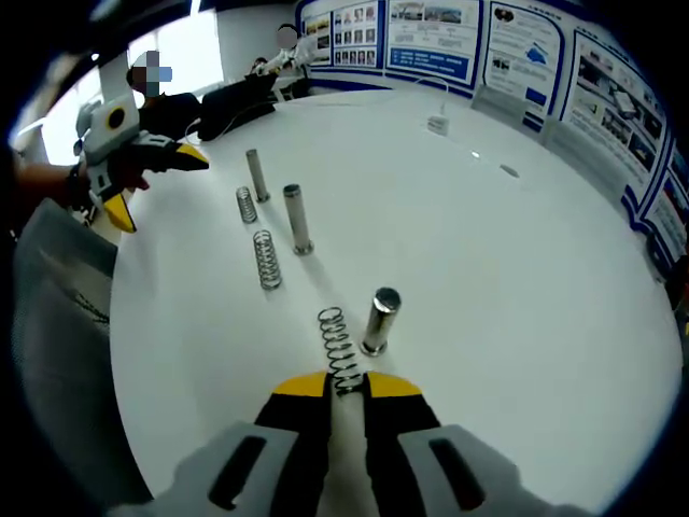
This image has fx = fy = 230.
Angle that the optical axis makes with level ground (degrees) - 50°
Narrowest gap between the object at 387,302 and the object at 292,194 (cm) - 8.3cm
